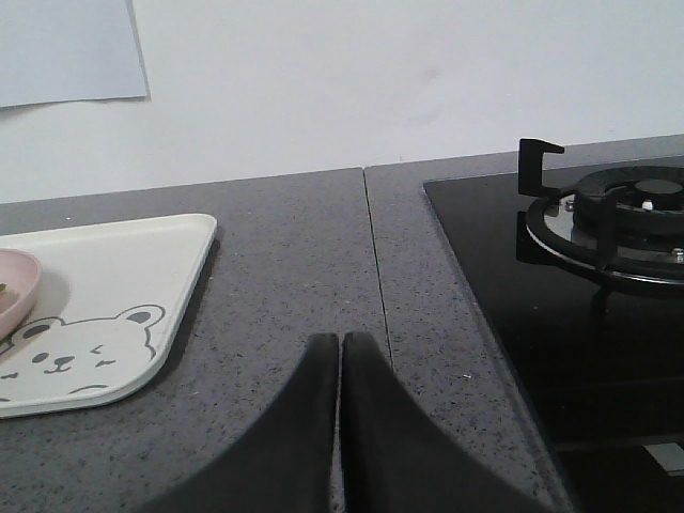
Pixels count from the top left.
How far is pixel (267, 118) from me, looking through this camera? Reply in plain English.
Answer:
Roughly 0.660 metres from the viewpoint.
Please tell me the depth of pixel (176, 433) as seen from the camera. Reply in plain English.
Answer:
Somewhere near 0.278 metres.
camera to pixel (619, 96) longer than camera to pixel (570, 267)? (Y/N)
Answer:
Y.
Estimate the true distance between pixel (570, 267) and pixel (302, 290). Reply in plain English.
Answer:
Roughly 0.197 metres.
